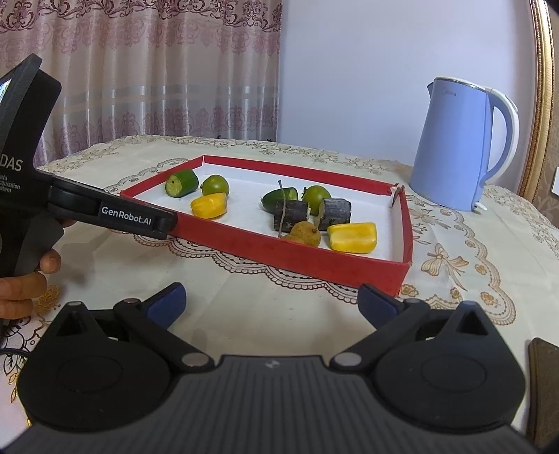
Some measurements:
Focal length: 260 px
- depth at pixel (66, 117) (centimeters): 66.4
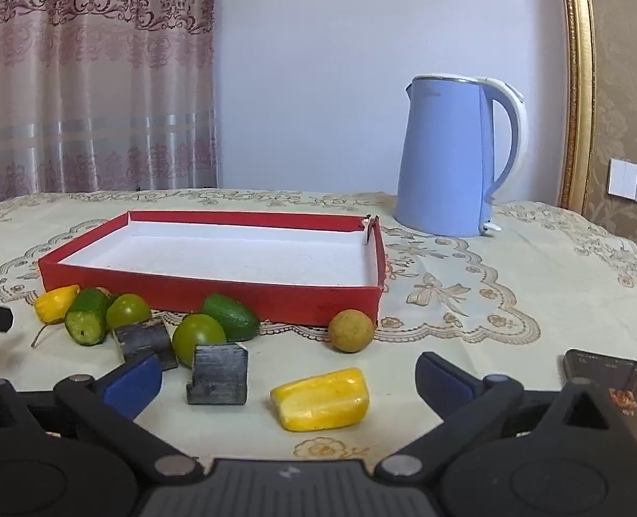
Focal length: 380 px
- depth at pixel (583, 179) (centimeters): 78.6
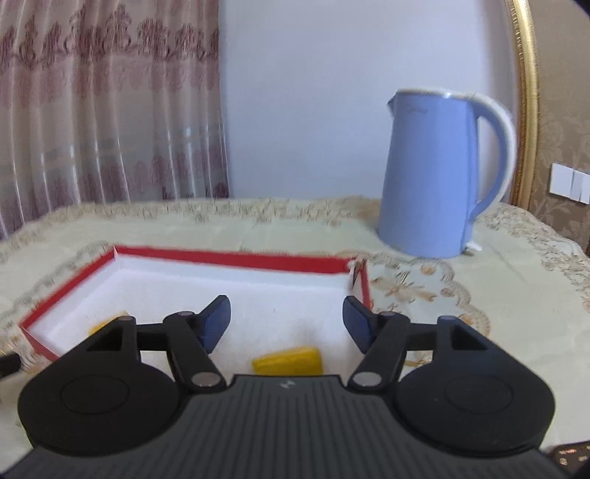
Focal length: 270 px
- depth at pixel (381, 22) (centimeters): 71.7
